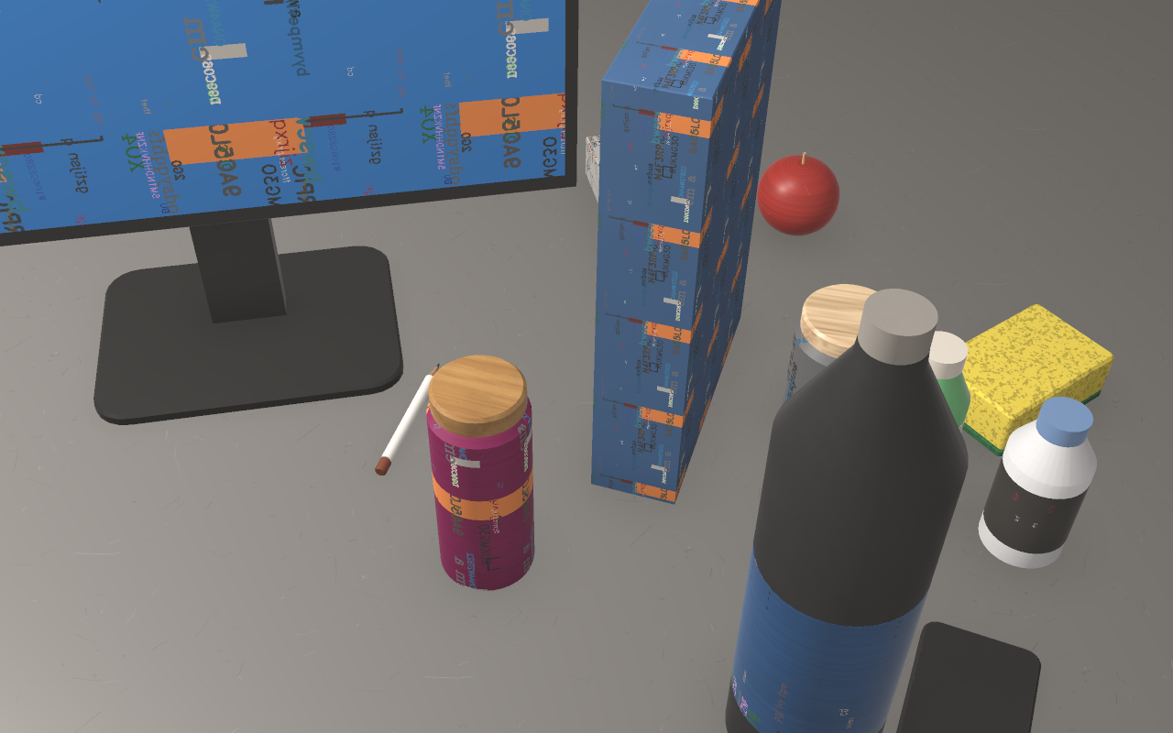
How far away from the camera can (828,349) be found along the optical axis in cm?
82.4

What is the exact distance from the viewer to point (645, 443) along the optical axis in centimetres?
81.9

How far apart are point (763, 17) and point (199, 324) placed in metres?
0.483

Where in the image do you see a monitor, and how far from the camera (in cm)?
(258, 150), 86.0 cm

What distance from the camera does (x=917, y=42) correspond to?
131.8 cm

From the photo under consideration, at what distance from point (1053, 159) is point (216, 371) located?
76.0 cm

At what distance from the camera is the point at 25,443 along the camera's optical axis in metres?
0.883

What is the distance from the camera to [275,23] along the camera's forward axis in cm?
80.1

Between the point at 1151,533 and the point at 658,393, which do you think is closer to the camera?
the point at 658,393

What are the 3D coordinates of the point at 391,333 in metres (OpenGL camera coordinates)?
(-0.147, 0.025, -0.958)

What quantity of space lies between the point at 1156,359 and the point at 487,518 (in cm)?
54.7

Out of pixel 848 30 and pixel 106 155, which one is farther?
pixel 848 30

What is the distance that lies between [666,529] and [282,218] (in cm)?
45.8

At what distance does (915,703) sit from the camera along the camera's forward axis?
2.404 feet

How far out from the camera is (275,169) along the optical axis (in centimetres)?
87.2

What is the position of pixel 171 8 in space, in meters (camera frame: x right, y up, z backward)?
(-0.255, 0.220, -0.781)

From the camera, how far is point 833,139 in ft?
3.874
